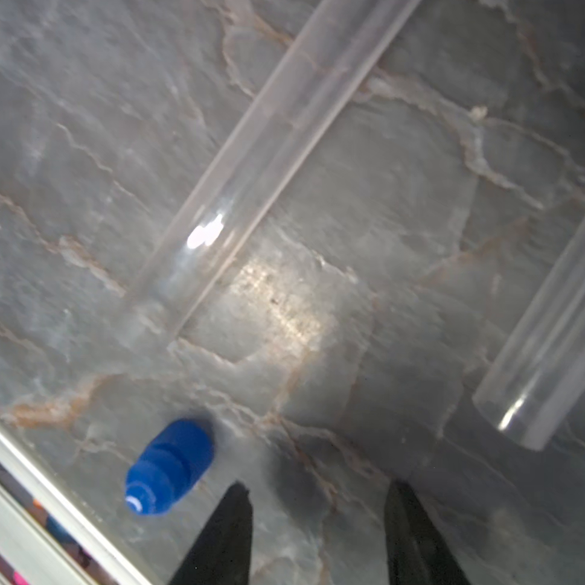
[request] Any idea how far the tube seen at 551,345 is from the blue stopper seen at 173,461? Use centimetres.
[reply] 9 cm
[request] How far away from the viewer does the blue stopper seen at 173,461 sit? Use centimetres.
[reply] 10 cm
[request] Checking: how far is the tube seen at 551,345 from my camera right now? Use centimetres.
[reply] 9 cm
